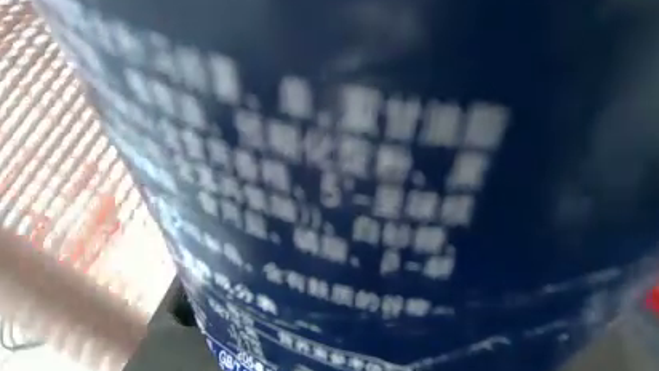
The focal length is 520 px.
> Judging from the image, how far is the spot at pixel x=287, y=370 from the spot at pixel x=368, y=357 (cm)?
1.3 centimeters
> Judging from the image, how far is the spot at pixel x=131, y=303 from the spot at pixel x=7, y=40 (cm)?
20.8 centimeters
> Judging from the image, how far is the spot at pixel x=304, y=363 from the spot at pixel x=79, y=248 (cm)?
33.9 centimeters
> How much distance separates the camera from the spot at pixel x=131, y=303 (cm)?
35.3 centimeters
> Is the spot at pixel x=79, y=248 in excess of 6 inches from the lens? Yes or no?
yes
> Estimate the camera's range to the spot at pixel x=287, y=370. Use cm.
6.6 centimeters
